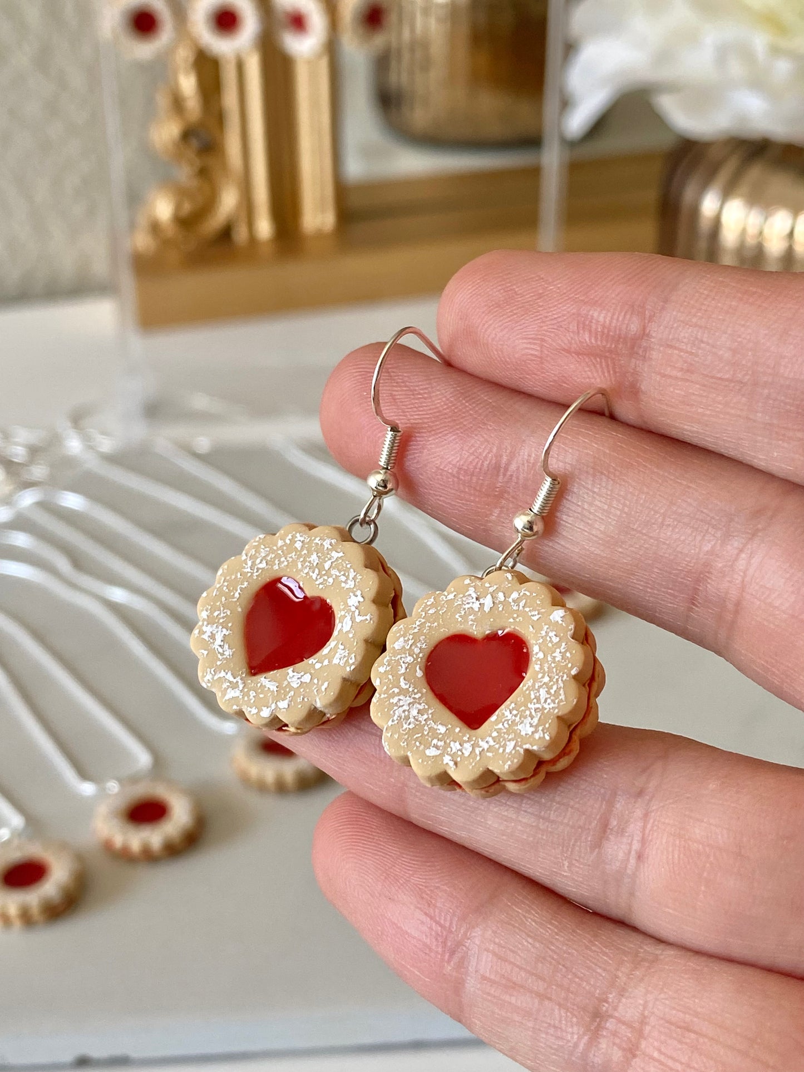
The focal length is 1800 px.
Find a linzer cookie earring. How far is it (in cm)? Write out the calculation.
Pixel: (490, 671)
Edge pixels: (448, 787), (599, 388)
Span in the image = sqrt((599 - 448)^2 + (787 - 388)^2) = 427 px
Real span: about 3.7 cm
Depth = focal length * real span / span in the image = 1800 * 3.7 / 427 = 15.6 cm
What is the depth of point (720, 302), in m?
0.160
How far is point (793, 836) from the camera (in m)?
0.150
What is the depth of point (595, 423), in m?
0.165
